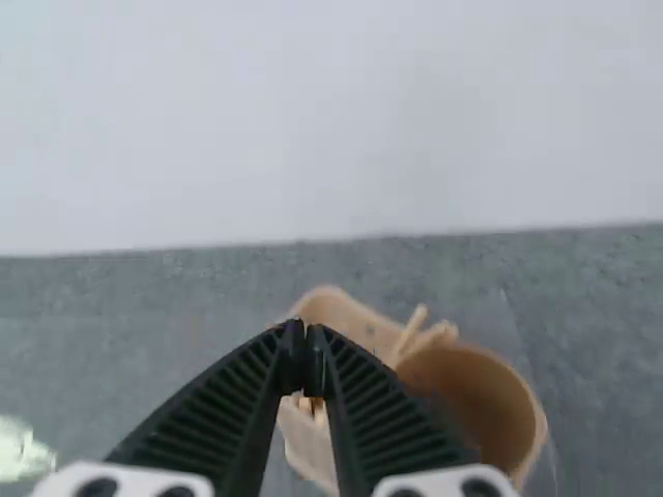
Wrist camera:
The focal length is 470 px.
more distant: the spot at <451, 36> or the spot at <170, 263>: spot at <170, 263>
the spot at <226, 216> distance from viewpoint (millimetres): 492
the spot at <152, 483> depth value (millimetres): 74
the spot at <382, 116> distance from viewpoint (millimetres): 419
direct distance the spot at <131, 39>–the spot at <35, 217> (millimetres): 232
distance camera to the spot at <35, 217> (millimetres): 476
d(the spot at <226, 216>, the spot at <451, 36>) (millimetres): 276
